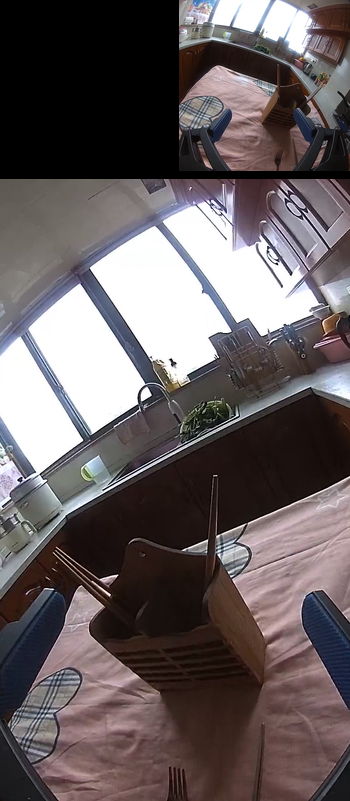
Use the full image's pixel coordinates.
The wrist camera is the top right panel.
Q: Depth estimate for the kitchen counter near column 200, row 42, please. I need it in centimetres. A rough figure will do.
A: approx. 71 cm
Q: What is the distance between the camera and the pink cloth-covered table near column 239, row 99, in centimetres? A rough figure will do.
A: approx. 34 cm
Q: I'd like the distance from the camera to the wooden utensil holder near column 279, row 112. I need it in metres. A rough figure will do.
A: approx. 0.26 m
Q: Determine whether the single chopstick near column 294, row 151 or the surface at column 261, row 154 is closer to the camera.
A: the surface at column 261, row 154
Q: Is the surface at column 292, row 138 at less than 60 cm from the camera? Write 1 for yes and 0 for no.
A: 1
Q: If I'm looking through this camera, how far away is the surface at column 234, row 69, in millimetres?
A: approx. 1287 mm
